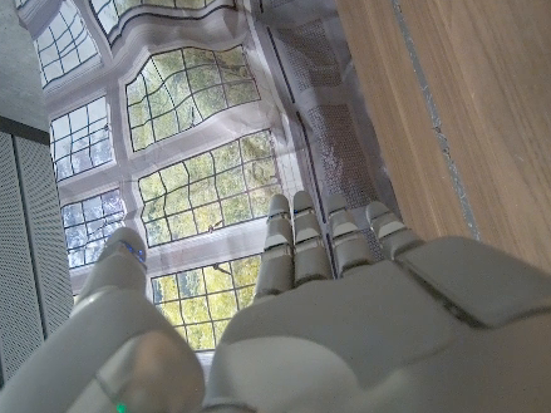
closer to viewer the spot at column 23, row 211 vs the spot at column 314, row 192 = the spot at column 314, row 192
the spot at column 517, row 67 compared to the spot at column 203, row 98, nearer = the spot at column 517, row 67
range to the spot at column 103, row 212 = 711 millimetres
